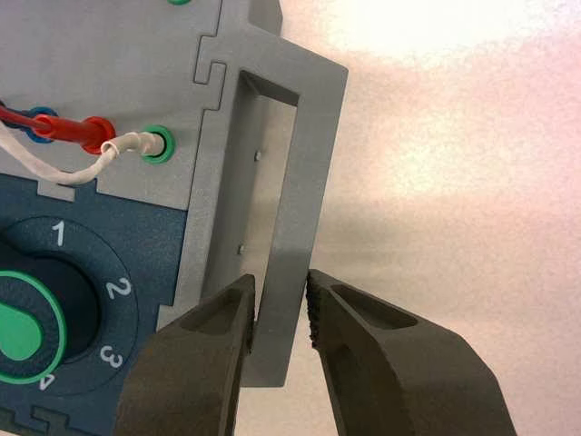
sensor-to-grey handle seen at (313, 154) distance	13.5 cm
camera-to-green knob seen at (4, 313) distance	12.6 cm
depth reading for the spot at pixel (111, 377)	14.8 cm
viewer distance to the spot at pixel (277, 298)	13.9 cm
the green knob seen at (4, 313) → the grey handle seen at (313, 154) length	12.1 cm
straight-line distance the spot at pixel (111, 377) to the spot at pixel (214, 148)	10.0 cm
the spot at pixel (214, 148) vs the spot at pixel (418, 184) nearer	the spot at pixel (214, 148)
